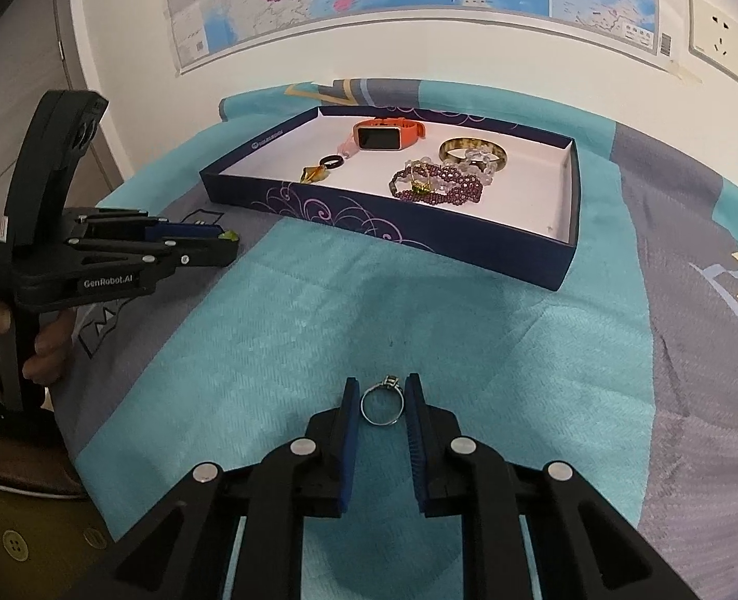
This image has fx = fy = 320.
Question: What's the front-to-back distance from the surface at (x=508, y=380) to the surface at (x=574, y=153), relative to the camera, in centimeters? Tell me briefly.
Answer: Roughly 8.6 cm.

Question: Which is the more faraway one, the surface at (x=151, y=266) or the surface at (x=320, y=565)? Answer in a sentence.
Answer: That's the surface at (x=151, y=266).

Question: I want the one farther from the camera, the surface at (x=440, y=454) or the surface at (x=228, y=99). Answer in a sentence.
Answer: That's the surface at (x=228, y=99).

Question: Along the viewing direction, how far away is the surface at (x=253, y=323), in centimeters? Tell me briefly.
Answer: Close to 16.2 cm.

